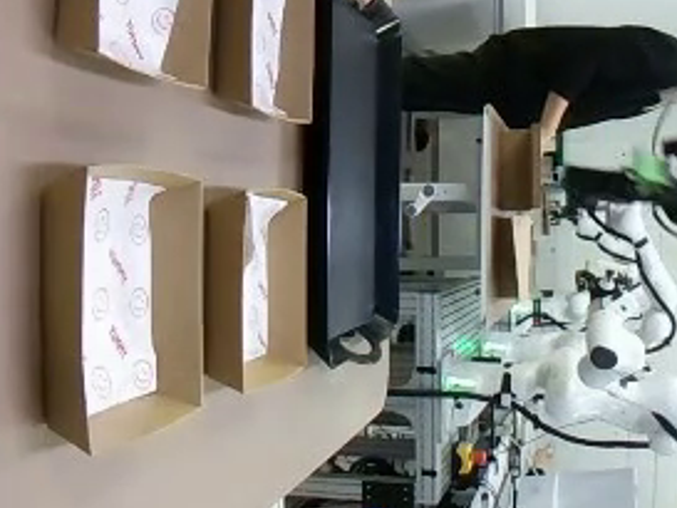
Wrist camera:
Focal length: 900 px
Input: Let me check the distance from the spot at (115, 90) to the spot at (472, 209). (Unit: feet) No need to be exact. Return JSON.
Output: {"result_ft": 7}
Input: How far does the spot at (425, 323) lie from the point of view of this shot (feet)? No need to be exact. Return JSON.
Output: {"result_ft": 8}
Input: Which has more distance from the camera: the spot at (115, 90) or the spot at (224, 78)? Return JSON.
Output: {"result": "spot at (224, 78)"}
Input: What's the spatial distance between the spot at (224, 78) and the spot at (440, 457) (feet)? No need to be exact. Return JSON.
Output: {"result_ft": 7}
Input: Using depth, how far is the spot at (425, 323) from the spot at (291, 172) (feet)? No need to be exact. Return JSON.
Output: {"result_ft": 6}
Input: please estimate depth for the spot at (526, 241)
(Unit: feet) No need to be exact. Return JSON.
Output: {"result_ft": 8}
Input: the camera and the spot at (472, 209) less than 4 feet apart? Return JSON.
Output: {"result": false}
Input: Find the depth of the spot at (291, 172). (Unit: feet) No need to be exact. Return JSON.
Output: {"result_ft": 3}
